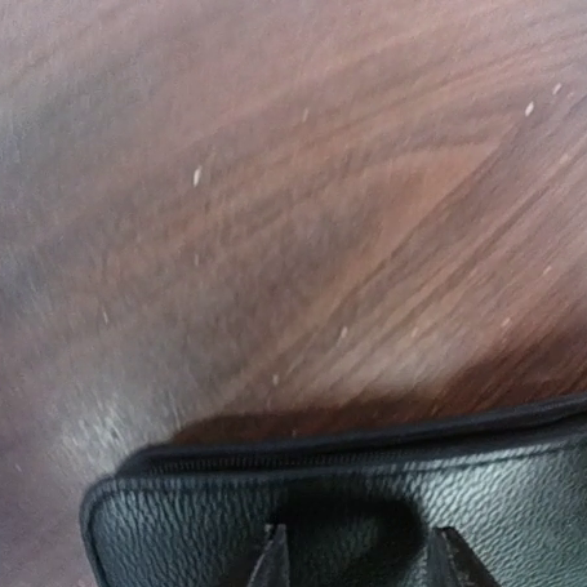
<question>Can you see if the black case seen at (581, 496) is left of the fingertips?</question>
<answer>No</answer>
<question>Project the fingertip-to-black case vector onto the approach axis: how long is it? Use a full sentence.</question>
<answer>The along-axis distance from the fingertips to the black case works out to 1.7 centimetres.</answer>
